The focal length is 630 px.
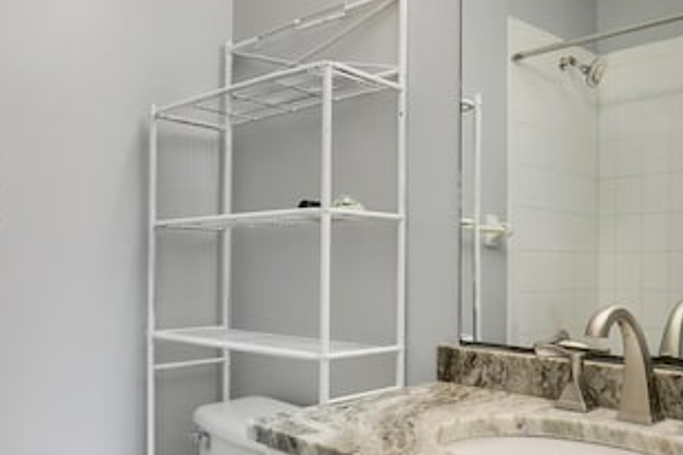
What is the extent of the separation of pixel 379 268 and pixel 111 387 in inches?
29.5

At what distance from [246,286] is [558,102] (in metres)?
0.94

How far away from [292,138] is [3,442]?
3.36 feet

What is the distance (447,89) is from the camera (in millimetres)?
1394

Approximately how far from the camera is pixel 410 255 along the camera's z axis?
1.42 m

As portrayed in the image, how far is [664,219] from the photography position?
1.12 meters

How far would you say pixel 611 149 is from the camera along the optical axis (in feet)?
3.84

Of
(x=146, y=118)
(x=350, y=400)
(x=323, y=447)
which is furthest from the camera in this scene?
(x=146, y=118)

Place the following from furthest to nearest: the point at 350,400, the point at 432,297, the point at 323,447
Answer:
1. the point at 432,297
2. the point at 350,400
3. the point at 323,447

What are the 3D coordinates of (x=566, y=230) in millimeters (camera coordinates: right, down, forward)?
(408, 10, 1225)

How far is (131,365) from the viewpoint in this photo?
1585 mm

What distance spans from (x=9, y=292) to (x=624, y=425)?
1.27m

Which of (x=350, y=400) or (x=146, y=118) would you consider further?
(x=146, y=118)

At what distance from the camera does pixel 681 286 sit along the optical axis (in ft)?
3.58

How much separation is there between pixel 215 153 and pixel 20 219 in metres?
0.59

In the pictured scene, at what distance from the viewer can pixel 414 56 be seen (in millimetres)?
1439

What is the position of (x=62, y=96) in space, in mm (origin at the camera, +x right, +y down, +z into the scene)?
(-687, -321, 1497)

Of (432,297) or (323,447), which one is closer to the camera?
(323,447)

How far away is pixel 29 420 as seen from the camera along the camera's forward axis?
4.59ft

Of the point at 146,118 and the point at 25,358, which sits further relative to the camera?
the point at 146,118

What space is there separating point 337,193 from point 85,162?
0.63 meters

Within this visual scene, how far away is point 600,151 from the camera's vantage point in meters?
1.18

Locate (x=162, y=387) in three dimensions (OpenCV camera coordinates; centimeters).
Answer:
(-49, 44, 165)
